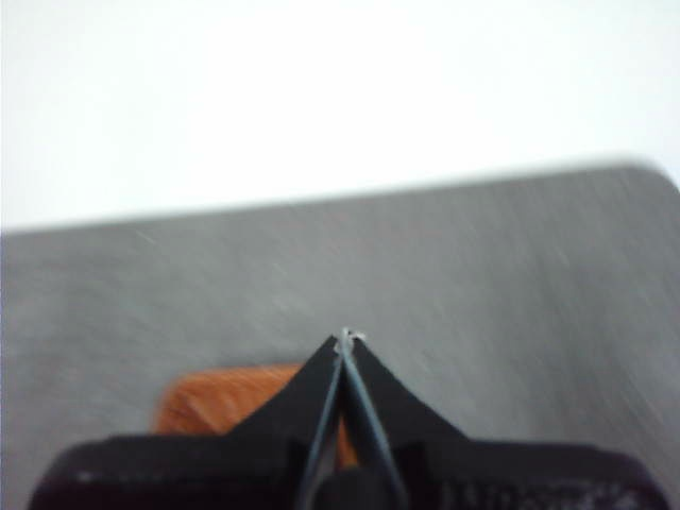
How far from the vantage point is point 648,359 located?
0.495m

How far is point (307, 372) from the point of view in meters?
0.102

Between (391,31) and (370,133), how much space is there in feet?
0.439

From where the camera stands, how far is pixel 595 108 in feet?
2.057

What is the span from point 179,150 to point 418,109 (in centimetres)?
32.2

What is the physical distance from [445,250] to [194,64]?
380mm

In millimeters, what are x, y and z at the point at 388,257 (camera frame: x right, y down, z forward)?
(52, 5, 628)

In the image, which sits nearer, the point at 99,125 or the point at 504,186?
the point at 99,125

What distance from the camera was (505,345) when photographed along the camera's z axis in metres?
0.523

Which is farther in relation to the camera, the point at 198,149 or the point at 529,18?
the point at 198,149

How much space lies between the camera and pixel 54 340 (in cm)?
58.9

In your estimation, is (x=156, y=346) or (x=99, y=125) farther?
(x=99, y=125)

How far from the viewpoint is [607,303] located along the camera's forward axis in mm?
547

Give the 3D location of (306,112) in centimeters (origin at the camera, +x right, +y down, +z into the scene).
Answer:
(-5.4, -18.1, 61.3)

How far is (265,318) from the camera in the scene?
0.580 m

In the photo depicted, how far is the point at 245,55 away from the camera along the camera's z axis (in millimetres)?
554

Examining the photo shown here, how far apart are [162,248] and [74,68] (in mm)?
246
